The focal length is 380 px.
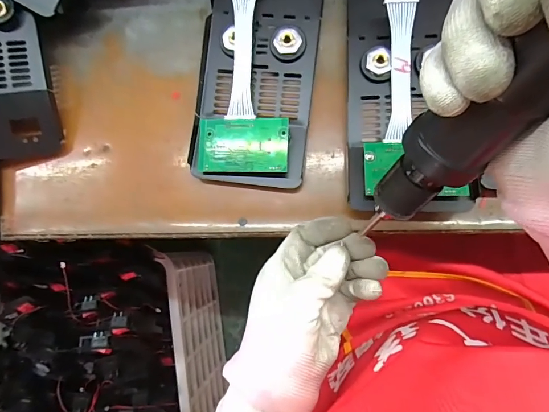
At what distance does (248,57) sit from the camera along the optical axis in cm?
31.8

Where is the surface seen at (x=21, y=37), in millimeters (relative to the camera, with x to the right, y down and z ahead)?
(-220, -146, 327)

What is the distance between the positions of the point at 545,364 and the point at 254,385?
0.537 ft

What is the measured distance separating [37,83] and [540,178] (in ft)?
1.210

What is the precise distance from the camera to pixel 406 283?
0.467 meters

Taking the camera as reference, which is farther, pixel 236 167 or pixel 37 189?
pixel 37 189

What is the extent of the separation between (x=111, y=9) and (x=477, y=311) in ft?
1.410

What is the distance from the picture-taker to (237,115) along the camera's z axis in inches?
12.31

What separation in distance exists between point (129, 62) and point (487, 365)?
36.2 centimetres

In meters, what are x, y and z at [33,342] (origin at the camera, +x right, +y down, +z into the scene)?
(-0.477, 0.270, 0.743)

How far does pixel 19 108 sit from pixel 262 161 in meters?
0.221

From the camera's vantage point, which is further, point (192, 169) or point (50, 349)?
point (50, 349)

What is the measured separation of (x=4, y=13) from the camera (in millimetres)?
318

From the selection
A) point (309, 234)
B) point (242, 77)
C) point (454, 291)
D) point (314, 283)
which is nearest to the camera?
point (314, 283)

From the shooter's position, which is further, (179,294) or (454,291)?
(179,294)

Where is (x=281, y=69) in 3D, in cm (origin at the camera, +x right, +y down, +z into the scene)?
(0.6, -11.7, 32.3)

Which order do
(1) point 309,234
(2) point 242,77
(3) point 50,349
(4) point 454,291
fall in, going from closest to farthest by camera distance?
(1) point 309,234, (2) point 242,77, (4) point 454,291, (3) point 50,349

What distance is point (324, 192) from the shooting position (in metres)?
0.320

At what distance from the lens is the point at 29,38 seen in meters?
0.326

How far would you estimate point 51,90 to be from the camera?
0.337 metres

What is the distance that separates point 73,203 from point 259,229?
6.66 inches

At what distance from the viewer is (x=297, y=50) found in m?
0.316

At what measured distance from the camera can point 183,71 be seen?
34.3cm
